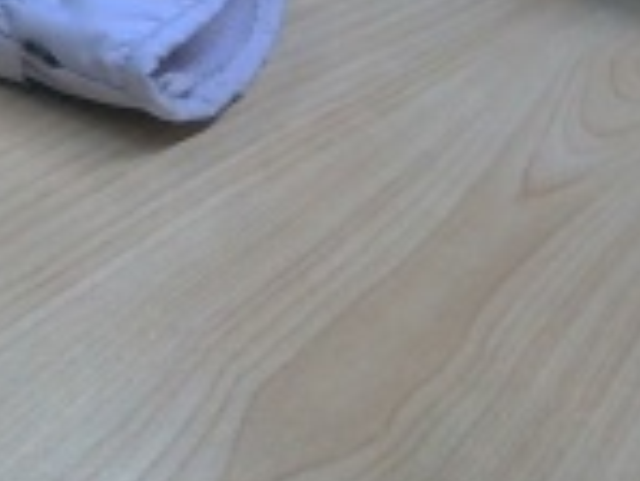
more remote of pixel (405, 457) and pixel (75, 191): Pixel (75, 191)
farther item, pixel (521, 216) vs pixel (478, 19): Pixel (478, 19)
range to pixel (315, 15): 0.329m
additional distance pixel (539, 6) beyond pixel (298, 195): 0.131m
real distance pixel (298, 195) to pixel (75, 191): 0.056m
